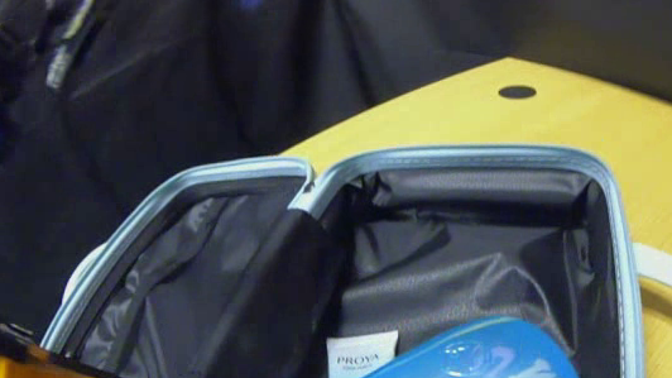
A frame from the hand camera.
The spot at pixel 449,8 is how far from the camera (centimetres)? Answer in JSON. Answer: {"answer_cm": 66.8}
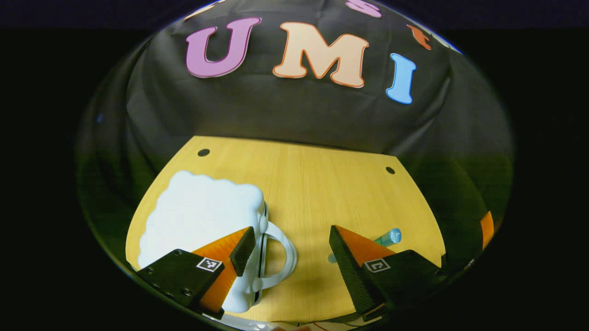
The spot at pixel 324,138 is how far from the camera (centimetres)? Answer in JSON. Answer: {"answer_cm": 60.1}
